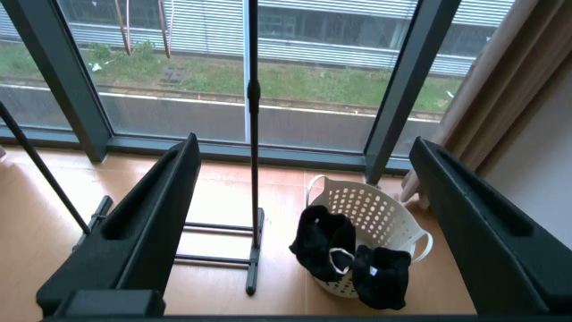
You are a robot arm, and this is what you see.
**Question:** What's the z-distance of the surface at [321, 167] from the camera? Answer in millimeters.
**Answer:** 1603

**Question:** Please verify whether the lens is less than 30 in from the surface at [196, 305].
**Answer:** Nope

